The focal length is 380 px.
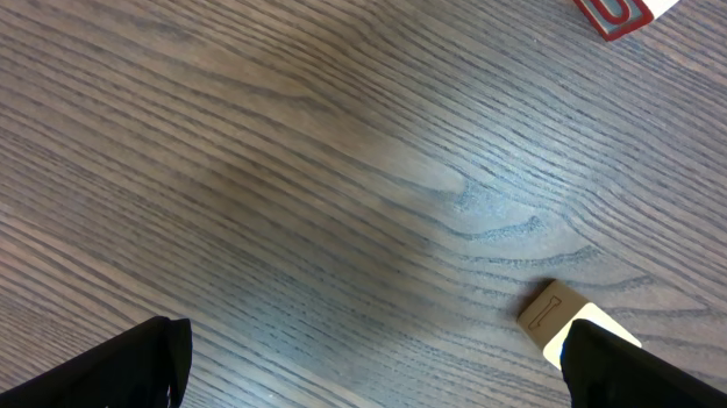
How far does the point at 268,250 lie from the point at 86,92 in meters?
0.112

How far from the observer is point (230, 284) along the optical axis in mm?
184

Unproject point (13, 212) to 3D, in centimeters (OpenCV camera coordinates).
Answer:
(-17.2, 0.4, 18.3)

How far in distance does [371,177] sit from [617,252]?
12.0 centimetres

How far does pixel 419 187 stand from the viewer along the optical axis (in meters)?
0.175

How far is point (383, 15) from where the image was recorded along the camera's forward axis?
16.6 centimetres

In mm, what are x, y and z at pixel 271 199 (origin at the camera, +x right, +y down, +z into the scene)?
(-43, -2, 178)

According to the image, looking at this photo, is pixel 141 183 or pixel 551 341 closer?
pixel 551 341

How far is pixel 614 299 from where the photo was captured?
17.8 centimetres

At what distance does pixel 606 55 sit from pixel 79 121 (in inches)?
9.57

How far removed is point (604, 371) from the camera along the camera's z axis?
0.077 metres

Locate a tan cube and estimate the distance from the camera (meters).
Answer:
[556,312], 0.162 meters

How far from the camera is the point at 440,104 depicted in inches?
6.71

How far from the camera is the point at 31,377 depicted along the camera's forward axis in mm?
193

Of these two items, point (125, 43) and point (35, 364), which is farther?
point (35, 364)

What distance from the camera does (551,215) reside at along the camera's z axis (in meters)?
0.175

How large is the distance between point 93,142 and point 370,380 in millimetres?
177
